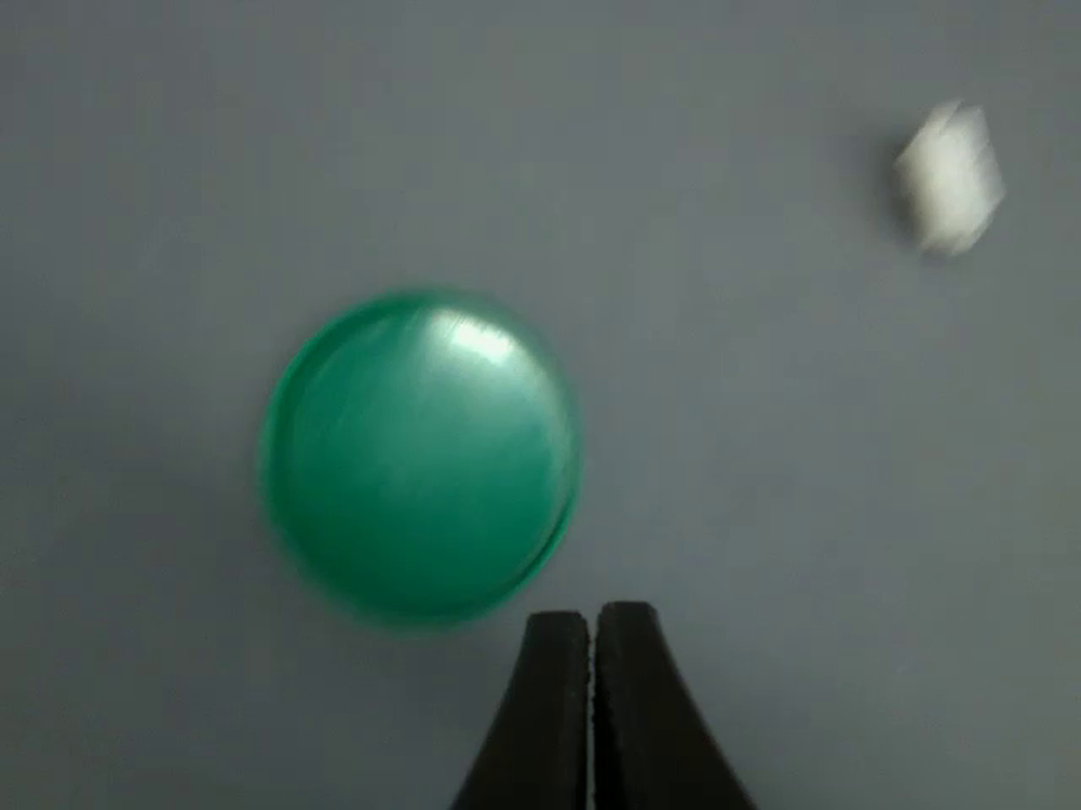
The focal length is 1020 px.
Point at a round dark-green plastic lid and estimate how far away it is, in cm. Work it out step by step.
Pixel: (423, 442)
Edges: (343, 317), (503, 597)
Size in the image = √((503 - 343)² + (597 - 317)²) = 322 px
Actual size ≈ 8.9 cm
Depth = focal length · actual size / size in the image = 1020 · 8.9 / 322 = 28.2 cm
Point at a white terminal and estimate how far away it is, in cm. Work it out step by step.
Pixel: (948, 167)
Edges: (932, 113), (970, 246)
Size in the image = √((970 - 932)² + (246 - 113)²) = 138 px
Actual size ≈ 3.7 cm
Depth = focal length · actual size / size in the image = 1020 · 3.7 / 138 = 27.3 cm
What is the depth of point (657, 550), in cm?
28.3
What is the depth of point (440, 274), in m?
0.285
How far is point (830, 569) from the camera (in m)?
0.280
